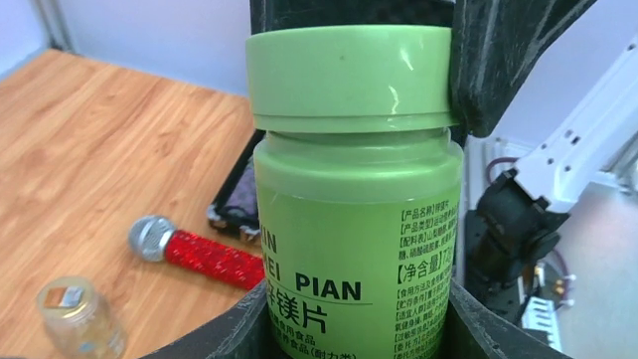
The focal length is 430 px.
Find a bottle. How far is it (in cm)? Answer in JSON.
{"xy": [358, 156], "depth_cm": 8.2}
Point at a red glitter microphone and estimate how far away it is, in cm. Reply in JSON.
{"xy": [159, 243], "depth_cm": 45.6}
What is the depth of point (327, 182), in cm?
8.2
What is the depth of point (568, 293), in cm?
55.6
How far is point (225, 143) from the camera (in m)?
0.638
